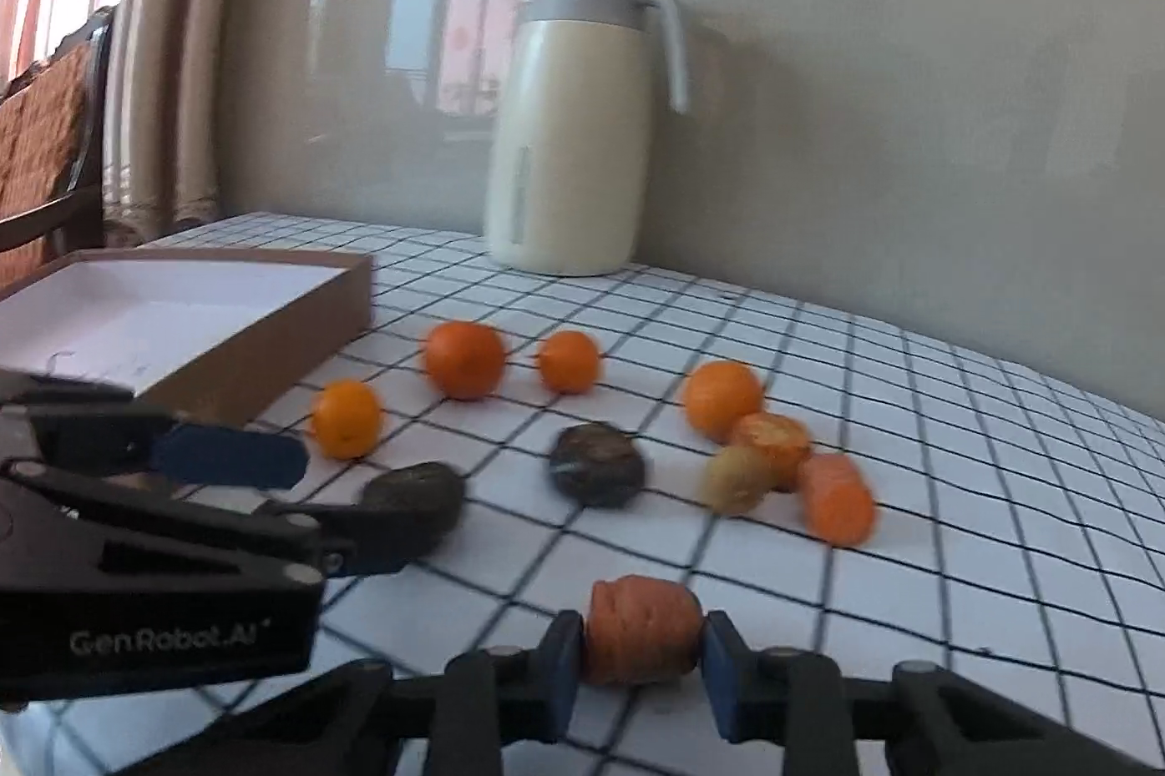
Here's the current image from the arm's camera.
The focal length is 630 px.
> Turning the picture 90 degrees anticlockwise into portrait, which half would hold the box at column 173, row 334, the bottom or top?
bottom
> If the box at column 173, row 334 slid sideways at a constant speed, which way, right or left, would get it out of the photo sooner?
left
